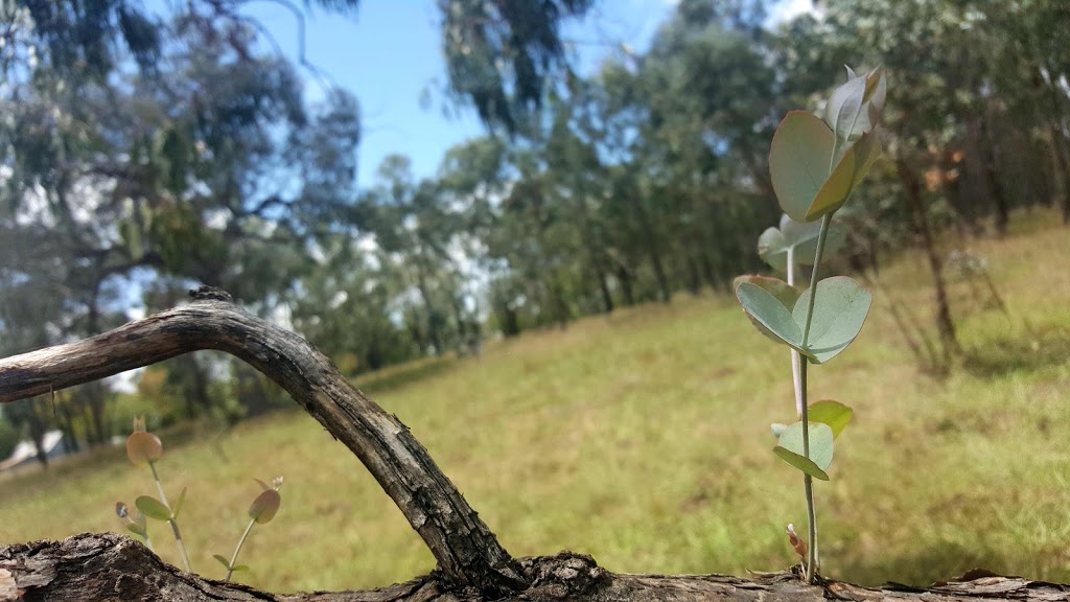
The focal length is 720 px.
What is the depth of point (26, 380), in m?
0.281
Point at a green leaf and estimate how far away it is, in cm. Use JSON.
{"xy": [799, 162], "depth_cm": 21.1}
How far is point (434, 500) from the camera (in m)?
0.264
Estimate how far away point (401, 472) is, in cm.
26.9
